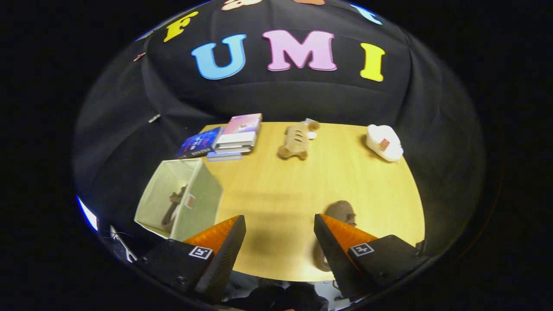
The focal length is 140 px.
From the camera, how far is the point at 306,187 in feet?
1.51

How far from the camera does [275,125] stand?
2.554 ft

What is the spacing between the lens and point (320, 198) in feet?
1.39

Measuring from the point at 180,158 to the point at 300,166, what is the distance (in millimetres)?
604

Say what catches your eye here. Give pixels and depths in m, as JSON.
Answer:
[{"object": "storage box", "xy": [185, 199], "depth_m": 0.272}, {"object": "tan plush toy", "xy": [296, 140], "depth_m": 0.554}, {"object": "dark blue book", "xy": [200, 144], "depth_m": 0.613}, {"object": "brown shoe", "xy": [341, 212], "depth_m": 0.321}, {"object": "white plush toy", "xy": [384, 142], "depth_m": 0.433}]

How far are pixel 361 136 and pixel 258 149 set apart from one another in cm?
51.9

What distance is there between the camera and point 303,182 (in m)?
0.47

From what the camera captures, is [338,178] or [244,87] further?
[244,87]

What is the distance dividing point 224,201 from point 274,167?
23.9cm

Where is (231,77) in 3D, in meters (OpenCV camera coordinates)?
(-0.273, -0.536, 0.630)

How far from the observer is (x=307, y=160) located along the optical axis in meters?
0.55

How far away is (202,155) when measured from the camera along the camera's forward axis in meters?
0.63

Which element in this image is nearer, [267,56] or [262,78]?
[267,56]

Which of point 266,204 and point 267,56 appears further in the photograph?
point 267,56

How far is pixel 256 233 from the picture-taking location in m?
0.36

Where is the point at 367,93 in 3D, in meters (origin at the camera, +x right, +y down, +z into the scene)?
(0.491, -0.439, 0.607)

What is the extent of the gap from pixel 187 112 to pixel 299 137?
0.90 metres

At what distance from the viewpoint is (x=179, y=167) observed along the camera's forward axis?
0.40m
